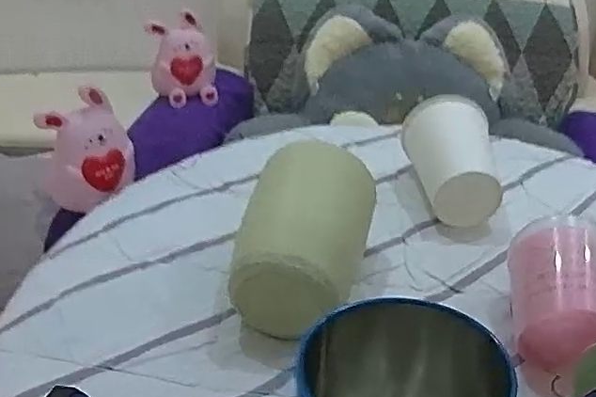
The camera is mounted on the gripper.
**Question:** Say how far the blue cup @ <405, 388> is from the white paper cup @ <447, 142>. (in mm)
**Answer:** 258 millimetres

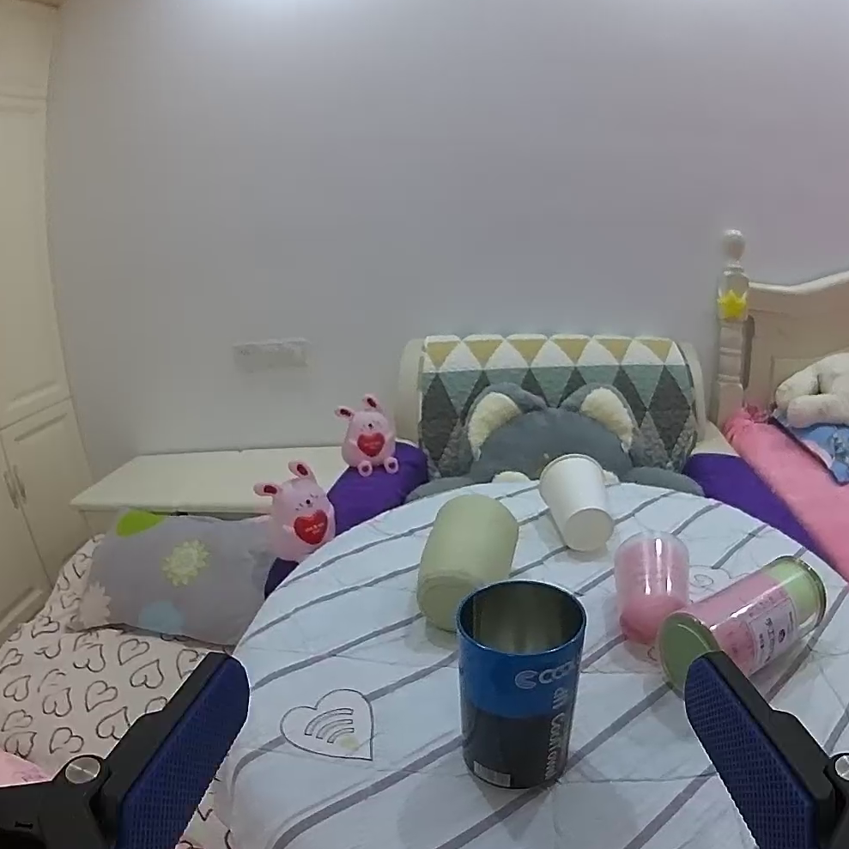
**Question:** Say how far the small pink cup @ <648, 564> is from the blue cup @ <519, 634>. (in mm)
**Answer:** 151 millimetres

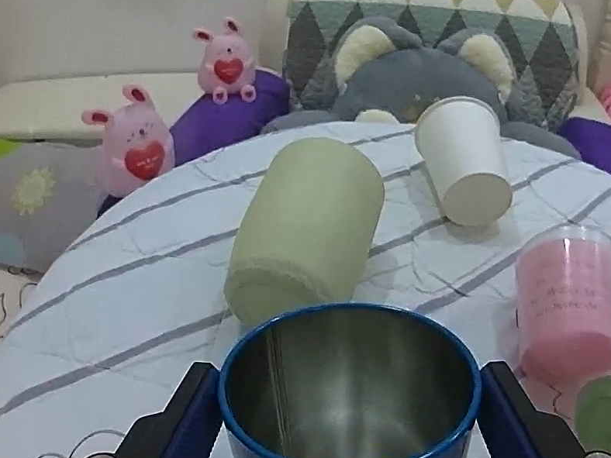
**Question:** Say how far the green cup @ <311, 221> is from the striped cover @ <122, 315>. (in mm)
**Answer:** 128 millimetres

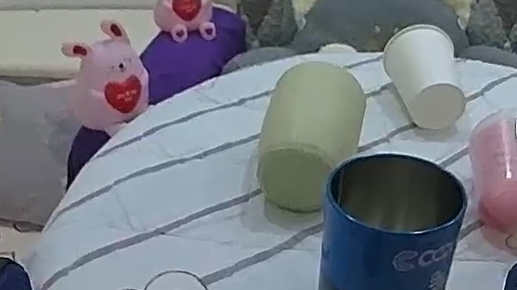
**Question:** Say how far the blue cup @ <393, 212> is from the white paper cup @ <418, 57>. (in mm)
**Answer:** 264 millimetres

